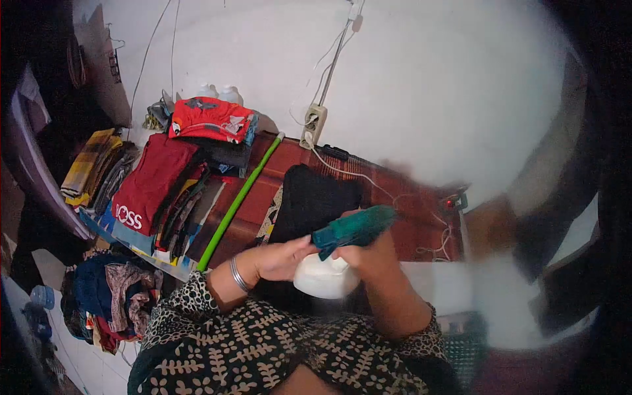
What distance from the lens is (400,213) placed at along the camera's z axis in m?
0.72

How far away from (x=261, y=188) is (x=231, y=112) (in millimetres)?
281

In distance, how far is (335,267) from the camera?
0.857 feet

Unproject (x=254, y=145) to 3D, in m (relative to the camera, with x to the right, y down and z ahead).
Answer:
(-0.213, -0.261, 0.823)

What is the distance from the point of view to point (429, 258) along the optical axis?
2.011ft

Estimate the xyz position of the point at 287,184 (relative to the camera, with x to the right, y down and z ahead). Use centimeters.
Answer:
(-4.7, -6.1, 55.9)

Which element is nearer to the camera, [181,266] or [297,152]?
[181,266]

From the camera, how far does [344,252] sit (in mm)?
203

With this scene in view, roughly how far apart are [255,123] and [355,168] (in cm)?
44.1

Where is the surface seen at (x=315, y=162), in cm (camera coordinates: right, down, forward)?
(4.3, -17.2, 79.3)

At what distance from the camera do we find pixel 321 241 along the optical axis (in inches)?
7.11

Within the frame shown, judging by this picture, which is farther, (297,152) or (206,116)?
(297,152)

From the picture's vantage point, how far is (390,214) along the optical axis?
203 mm

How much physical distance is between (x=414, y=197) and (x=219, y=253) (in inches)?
30.05

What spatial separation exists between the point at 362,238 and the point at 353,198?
0.41 metres

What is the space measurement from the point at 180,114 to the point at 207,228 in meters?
0.36

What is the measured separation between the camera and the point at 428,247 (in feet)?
2.14

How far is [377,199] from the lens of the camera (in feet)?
2.47

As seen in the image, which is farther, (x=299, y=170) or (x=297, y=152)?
(x=297, y=152)

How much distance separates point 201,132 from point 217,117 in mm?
67

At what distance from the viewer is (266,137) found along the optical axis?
0.83 meters
